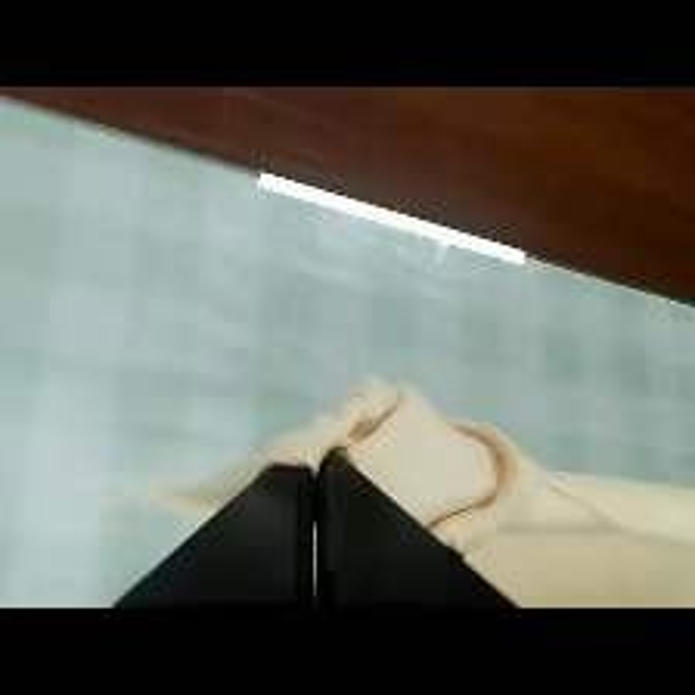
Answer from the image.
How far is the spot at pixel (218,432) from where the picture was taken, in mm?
408 mm.
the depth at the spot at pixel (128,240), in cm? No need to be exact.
I'd estimate 41 cm.
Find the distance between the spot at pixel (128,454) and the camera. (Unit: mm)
Around 381 mm.
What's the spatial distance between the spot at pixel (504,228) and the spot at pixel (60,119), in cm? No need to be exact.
Around 32 cm, point to point.
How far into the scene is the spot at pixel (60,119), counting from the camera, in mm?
I'd estimate 408 mm.
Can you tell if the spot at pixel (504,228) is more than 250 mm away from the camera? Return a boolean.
True
